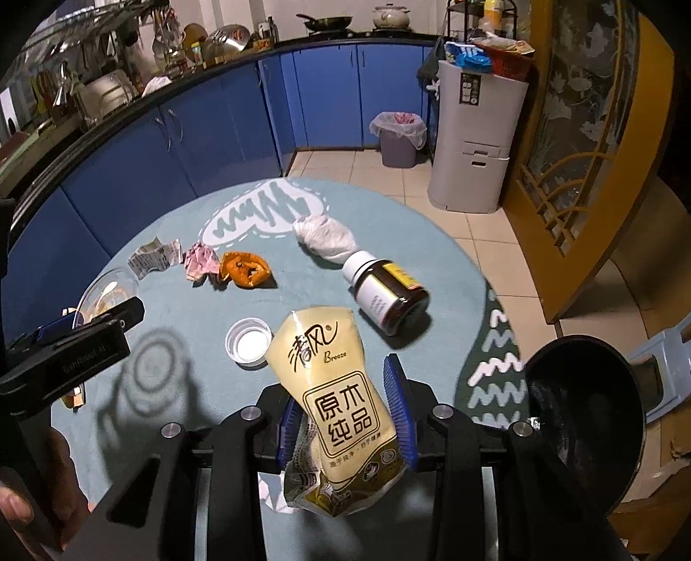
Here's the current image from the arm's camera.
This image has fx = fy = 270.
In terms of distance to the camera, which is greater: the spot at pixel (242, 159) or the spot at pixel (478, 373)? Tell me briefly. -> That's the spot at pixel (242, 159).
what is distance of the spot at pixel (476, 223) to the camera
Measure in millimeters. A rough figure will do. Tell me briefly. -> Around 1148 mm.
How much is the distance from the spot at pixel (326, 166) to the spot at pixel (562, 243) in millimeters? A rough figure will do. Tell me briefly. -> Around 1324 mm, point to point.
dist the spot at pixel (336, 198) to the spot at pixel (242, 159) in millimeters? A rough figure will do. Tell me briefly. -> Approximately 923 mm.
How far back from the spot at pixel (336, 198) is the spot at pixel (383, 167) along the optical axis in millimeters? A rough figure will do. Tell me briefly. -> Looks like 1168 mm.
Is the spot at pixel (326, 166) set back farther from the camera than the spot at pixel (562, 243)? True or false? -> true
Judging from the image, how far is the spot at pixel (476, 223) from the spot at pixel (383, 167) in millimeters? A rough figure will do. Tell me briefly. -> That's roughly 654 mm.
